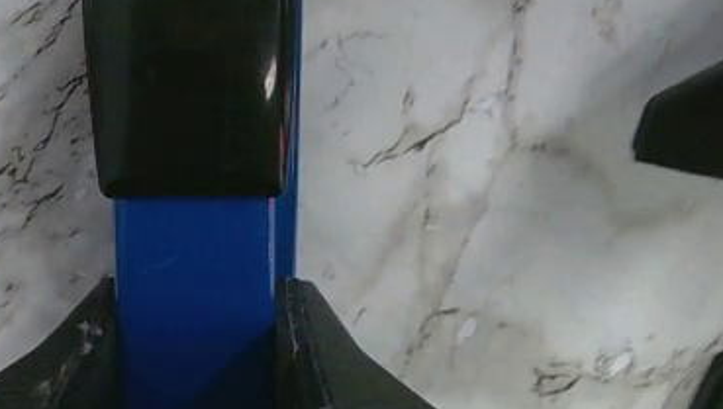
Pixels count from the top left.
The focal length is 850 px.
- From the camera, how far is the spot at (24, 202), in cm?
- 15.2 cm
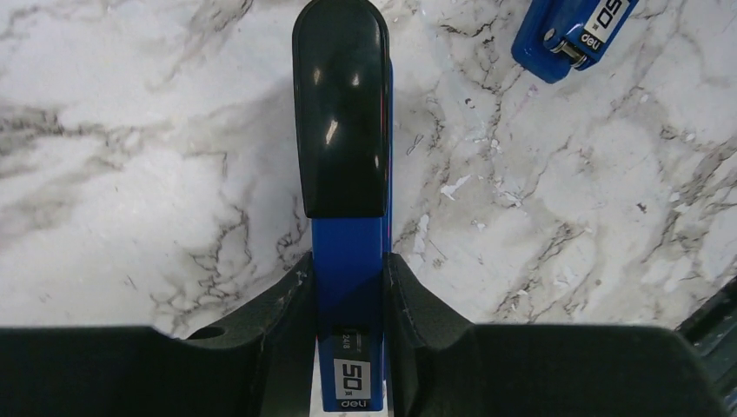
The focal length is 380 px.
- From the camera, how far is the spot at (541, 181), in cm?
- 20.7 cm
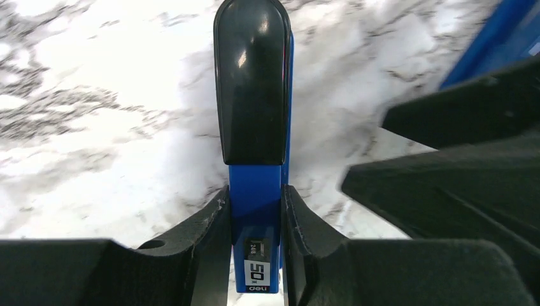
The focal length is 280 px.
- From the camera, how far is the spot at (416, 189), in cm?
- 9.6 cm
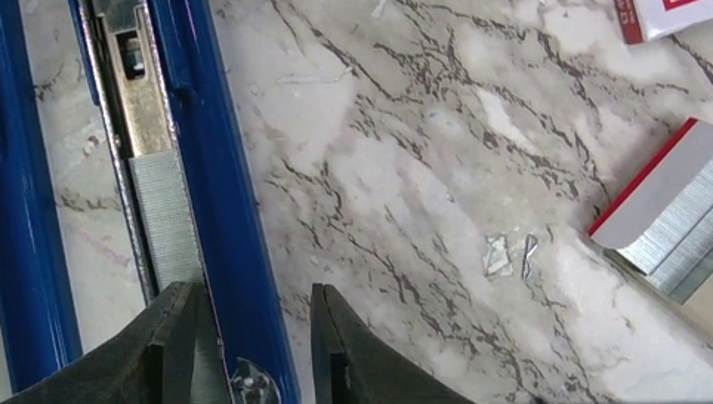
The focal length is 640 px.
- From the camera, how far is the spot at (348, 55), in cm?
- 17.0 cm
